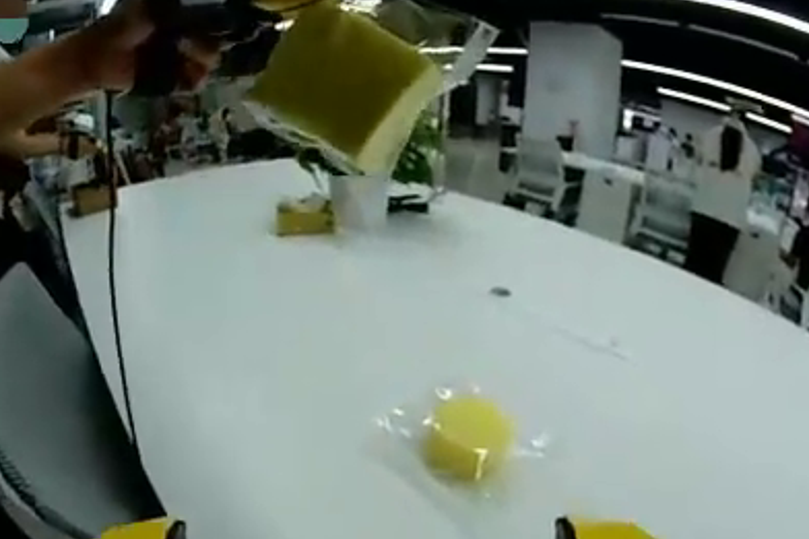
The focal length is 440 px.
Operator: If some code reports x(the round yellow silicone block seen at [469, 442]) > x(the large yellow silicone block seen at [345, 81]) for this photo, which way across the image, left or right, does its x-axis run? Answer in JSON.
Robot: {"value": "right"}
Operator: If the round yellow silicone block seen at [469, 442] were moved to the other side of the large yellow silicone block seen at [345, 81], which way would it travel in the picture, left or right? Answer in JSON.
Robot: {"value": "left"}
